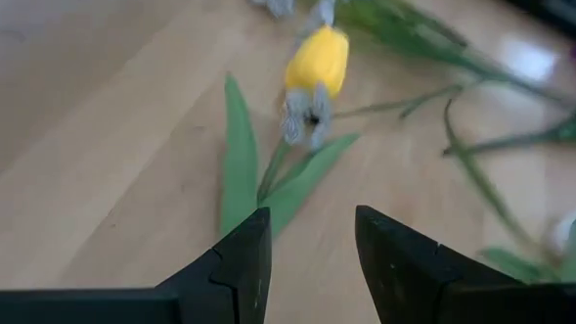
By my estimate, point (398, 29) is 24.1 cm from the camera.
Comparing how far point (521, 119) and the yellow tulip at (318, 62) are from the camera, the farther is point (521, 119).
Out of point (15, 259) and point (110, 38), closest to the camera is point (15, 259).
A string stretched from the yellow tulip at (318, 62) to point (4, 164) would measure 15.3 cm.
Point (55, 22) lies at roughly 17.0 cm from the camera.
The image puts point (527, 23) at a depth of 32.2 cm.
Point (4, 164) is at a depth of 13.2 cm.
